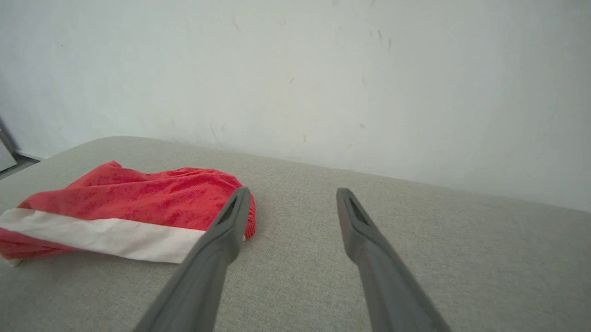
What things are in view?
Red and white cloth, gripper fingers, grey surface, pale wall
How far does the spot at pixel (259, 240) lie from the point of view of this shot in centimeters? Use a full sentence.
The spot at pixel (259, 240) is at a depth of 24.5 centimeters.
Report the depth value at the spot at pixel (229, 257). In centimeters, please. Use a full sentence.
Measured from the camera, the spot at pixel (229, 257) is 8.2 centimeters away.
Please report the distance between the lens and the garment @ (129, 207). In centimeters, please. Use a full sentence.
The picture puts the garment @ (129, 207) at a depth of 23.2 centimeters.
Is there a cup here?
No, there is no cup in view.
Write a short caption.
A robot gripper reaches over a grey surface where a red and white cloth lies.
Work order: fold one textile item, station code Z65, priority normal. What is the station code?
Z65
